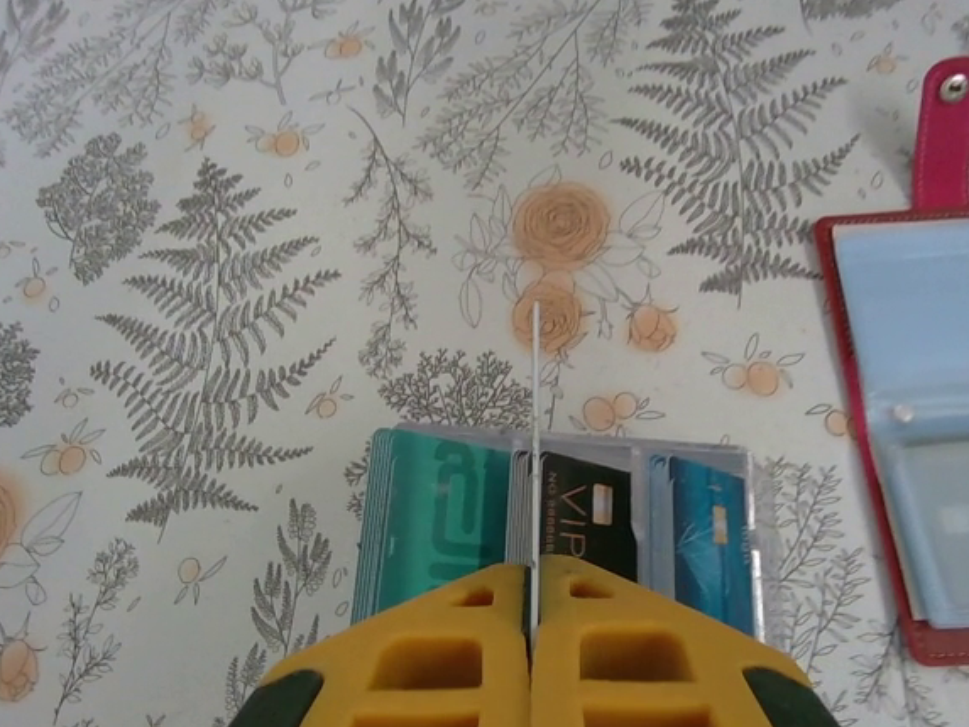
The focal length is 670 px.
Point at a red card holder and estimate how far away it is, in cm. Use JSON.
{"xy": [952, 81], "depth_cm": 24.5}
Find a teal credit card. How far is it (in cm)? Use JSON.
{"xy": [433, 530], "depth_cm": 17.4}
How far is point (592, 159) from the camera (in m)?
0.281
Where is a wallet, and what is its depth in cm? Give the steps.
Position in the image: (949, 288)
Edge pixels: (941, 63), (941, 665)
Size in the image = 665 - 63 = 602 px
Real size: about 21.0 cm
Depth = focal length * real size / size in the image = 670 * 21.0 / 602 = 23.4 cm
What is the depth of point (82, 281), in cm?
27.9
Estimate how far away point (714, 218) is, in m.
0.267
